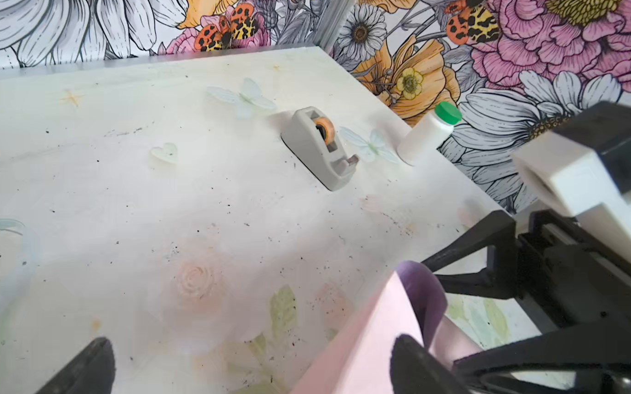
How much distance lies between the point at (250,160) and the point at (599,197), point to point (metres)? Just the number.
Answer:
0.33
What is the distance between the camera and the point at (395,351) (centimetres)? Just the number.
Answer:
10
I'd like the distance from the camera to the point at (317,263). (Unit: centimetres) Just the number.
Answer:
37
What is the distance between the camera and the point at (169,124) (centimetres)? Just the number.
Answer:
38
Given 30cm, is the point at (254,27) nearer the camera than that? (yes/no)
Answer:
no
